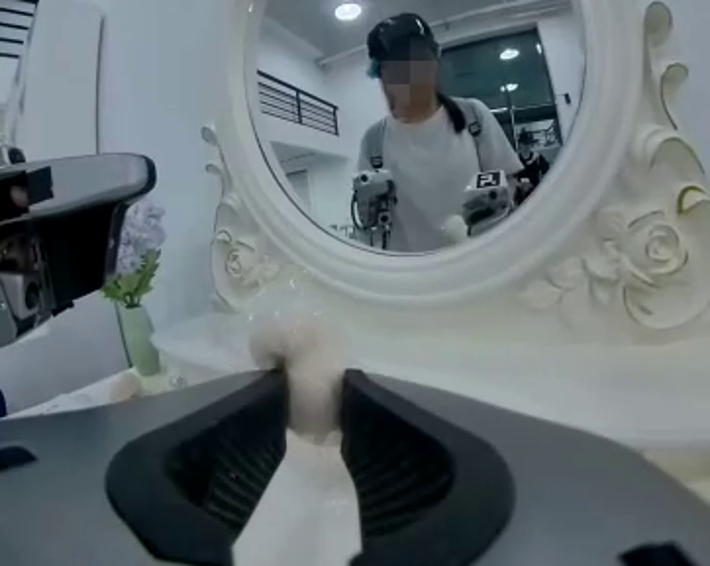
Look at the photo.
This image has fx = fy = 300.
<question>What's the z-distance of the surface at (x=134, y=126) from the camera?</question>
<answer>563 mm</answer>
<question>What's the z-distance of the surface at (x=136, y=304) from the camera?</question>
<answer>453 mm</answer>
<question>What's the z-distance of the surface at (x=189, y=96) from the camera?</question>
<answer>433 mm</answer>
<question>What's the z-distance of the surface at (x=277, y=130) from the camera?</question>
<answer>402 mm</answer>
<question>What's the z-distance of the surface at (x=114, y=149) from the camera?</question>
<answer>647 mm</answer>
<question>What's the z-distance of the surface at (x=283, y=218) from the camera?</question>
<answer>375 mm</answer>
